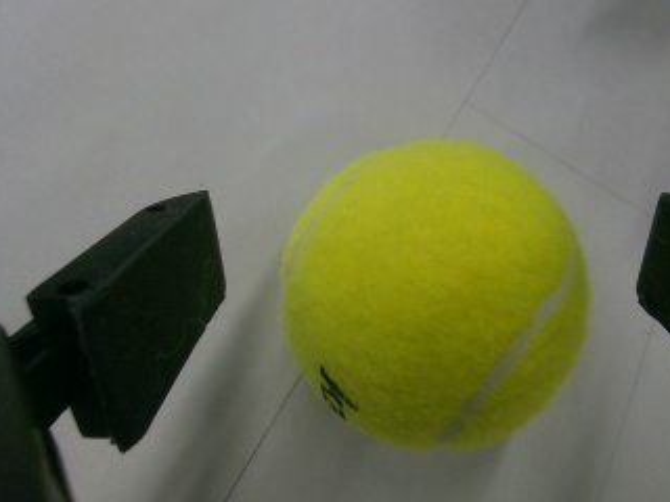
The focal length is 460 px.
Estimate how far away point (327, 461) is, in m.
0.12
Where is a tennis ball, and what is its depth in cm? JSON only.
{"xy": [434, 275], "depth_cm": 7.3}
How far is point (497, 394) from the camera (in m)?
0.08
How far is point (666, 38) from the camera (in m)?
0.20
